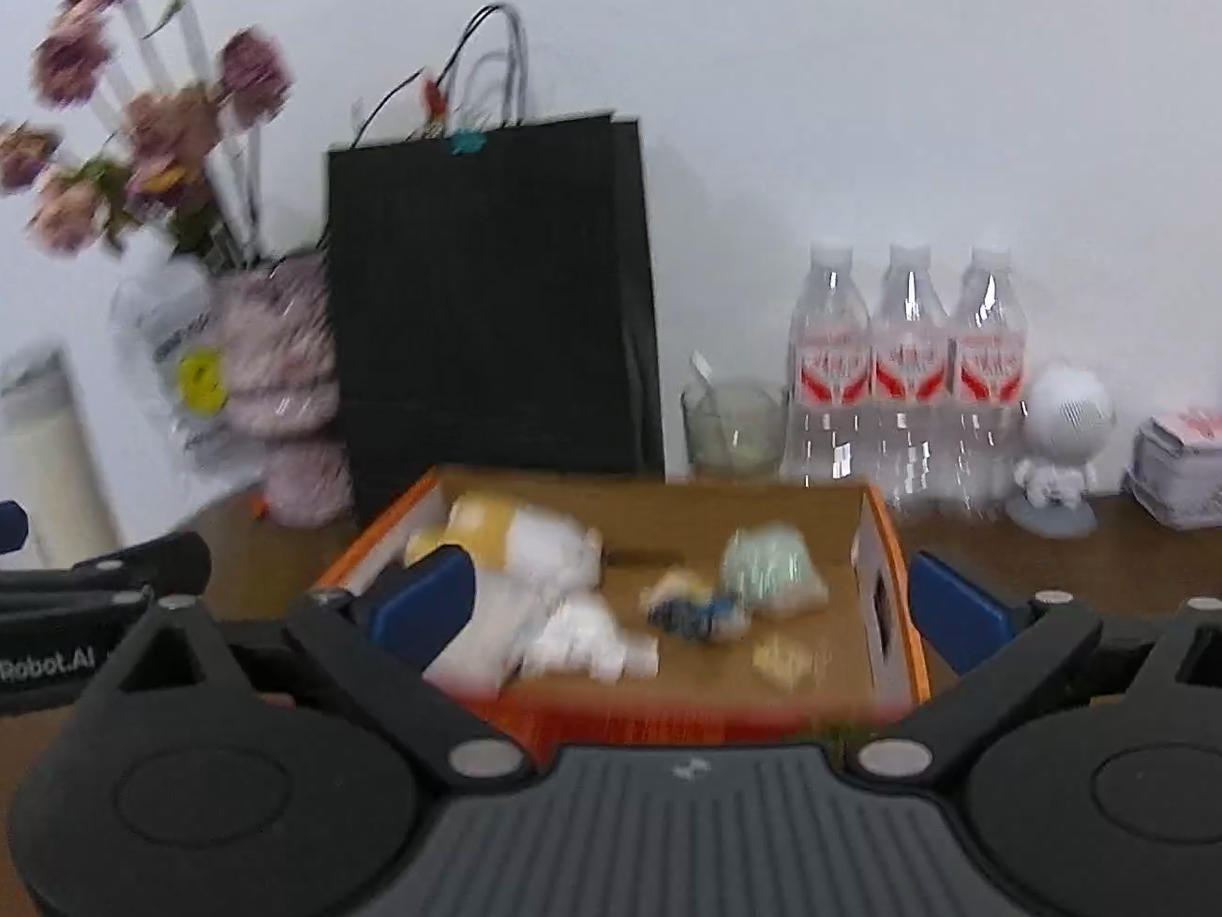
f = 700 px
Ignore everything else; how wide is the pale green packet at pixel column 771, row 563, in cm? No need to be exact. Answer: I'd put it at 6cm.
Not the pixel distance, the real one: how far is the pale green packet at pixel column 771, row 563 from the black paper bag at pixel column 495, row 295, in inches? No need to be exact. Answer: Looks like 10in.
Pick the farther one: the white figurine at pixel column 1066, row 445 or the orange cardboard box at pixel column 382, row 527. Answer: The white figurine is further.
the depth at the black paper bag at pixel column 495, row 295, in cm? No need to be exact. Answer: I'd estimate 48cm.
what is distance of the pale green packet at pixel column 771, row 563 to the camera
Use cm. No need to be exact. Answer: Looks like 43cm.
